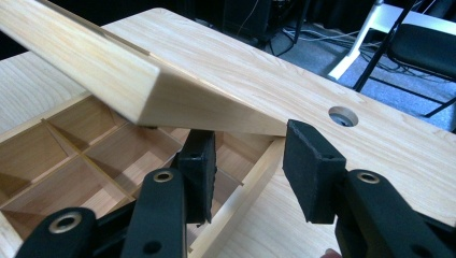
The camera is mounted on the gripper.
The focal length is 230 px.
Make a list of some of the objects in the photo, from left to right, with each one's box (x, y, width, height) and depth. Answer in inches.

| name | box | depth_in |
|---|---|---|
| wooden compartment box | [0, 97, 283, 160] | 8.7 |
| white metal table leg | [328, 0, 55, 80] | 60.0 |
| black folding chair | [354, 0, 102, 117] | 36.7 |

